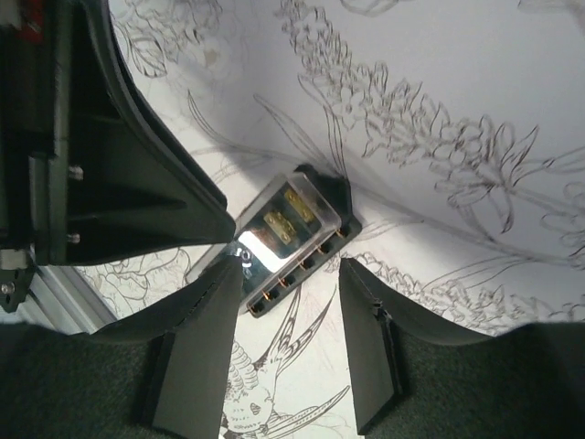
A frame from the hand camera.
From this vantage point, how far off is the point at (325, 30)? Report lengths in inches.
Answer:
8.0 in.
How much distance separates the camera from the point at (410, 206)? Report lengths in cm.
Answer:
19.2 cm.
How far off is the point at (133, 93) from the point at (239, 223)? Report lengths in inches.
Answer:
4.0 in.
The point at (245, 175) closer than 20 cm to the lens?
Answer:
No.
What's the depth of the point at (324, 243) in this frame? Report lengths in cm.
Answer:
20.6 cm.
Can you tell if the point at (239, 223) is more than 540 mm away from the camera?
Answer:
No.
